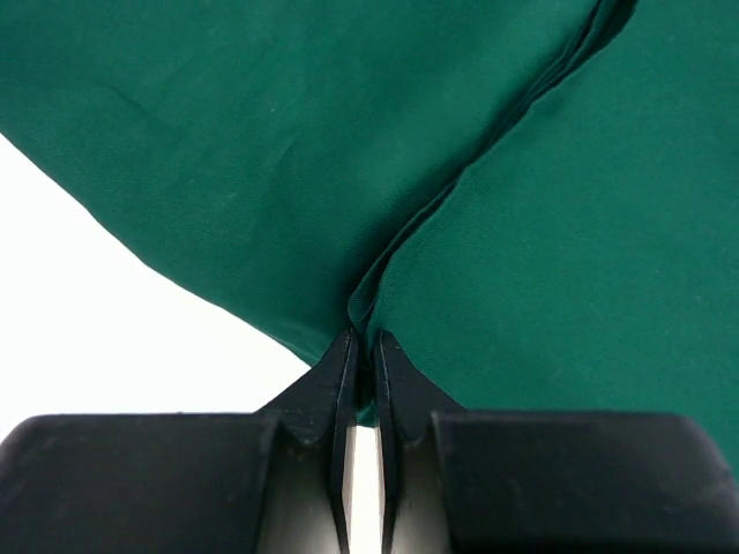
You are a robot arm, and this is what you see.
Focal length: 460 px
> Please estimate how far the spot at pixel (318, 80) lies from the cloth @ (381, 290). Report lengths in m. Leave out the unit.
0.082
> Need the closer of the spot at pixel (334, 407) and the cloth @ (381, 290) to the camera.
spot at pixel (334, 407)
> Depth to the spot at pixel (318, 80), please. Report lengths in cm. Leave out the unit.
16.6
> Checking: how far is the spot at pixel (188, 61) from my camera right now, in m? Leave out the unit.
0.164
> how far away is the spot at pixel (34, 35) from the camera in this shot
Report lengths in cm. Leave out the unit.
15.4
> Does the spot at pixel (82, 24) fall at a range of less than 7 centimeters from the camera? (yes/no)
no
